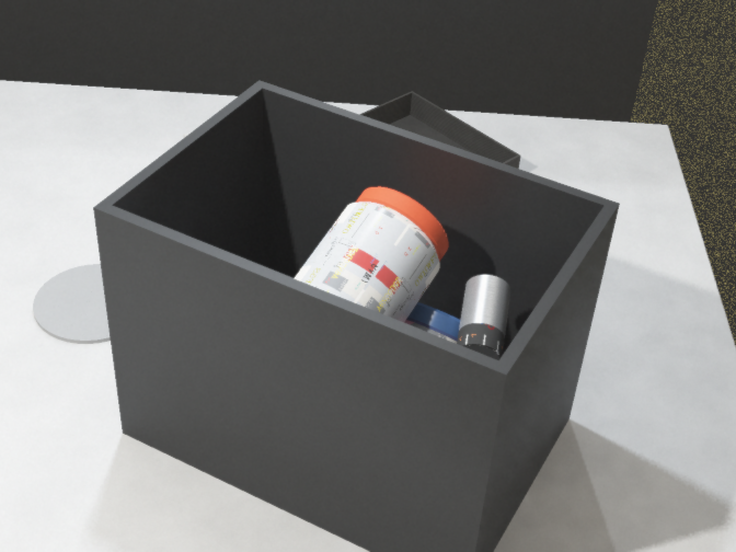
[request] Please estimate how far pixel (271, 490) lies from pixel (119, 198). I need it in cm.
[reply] 24.2 centimeters
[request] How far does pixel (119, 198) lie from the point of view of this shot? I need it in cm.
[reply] 77.1 centimeters
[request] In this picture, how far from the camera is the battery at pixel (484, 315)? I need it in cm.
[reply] 79.7 centimeters
